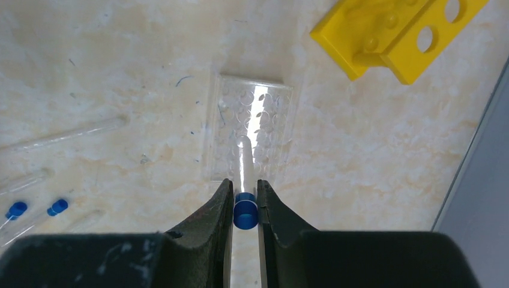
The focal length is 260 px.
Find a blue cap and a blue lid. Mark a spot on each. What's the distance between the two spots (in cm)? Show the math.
Blue cap: at (60, 205), depth ≈ 28.1 cm
Blue lid: at (244, 209), depth ≈ 12.5 cm
Offset across the image ≈ 21.0 cm
Depth offset = 28.1 − 12.5 = 15.6 cm
Straight-line distance = √(offset across the image² + depth offset²) = √(21.0² + 15.6²) = 26.2 cm
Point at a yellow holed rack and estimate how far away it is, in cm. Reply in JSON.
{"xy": [366, 32], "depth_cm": 28.3}
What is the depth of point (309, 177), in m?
0.347
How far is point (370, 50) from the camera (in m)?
0.291
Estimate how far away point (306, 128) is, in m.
0.322
